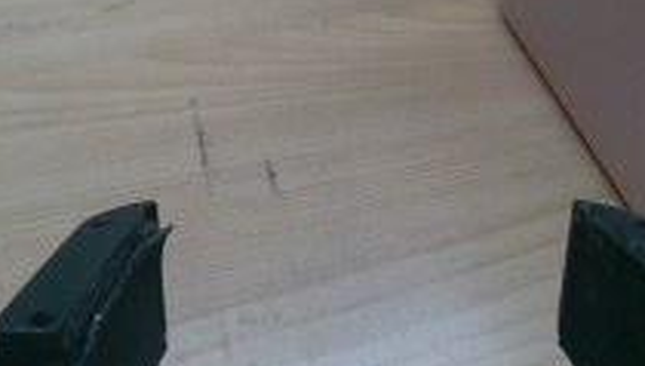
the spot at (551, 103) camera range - 251 mm
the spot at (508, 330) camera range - 202 mm
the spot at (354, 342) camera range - 196 mm
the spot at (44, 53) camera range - 248 mm
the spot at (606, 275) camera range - 92 mm
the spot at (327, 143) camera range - 234 mm
